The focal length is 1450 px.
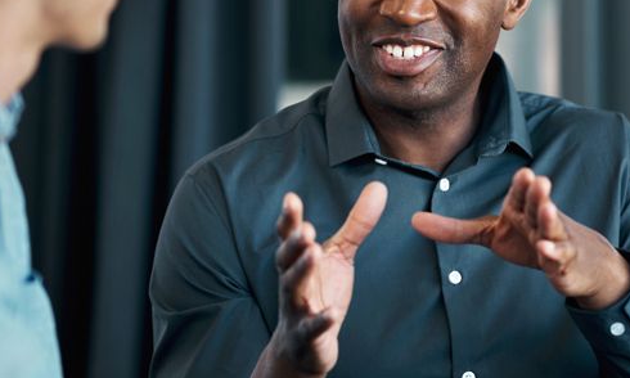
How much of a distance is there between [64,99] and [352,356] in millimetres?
1656

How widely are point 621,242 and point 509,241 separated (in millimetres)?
409

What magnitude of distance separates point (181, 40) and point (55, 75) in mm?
302

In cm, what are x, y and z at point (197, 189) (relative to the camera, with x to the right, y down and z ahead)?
(-15, 0, 180)

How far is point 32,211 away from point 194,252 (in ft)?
5.14

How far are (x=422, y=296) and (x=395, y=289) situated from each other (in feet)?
0.11

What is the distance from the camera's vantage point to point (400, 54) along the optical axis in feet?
5.86

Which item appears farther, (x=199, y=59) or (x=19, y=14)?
(x=199, y=59)

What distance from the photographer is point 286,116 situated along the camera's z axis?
1930mm

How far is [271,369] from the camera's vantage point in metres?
1.44

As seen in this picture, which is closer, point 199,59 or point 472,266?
point 472,266

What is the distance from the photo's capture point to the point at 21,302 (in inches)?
40.4

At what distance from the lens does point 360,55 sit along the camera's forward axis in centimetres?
180

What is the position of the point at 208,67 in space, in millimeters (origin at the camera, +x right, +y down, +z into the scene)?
(-232, -266, 3175)

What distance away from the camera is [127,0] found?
3.18m

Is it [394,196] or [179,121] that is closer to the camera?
[394,196]

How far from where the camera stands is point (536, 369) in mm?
1726

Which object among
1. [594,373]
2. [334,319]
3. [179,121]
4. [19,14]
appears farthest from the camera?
[179,121]

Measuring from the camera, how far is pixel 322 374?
1410 mm

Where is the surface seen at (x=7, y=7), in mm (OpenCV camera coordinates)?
(-219, -130, 1038)

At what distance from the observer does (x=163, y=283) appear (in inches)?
69.3

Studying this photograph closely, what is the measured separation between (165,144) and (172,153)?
0.05 meters

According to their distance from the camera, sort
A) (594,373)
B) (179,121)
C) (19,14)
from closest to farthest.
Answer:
(19,14) → (594,373) → (179,121)
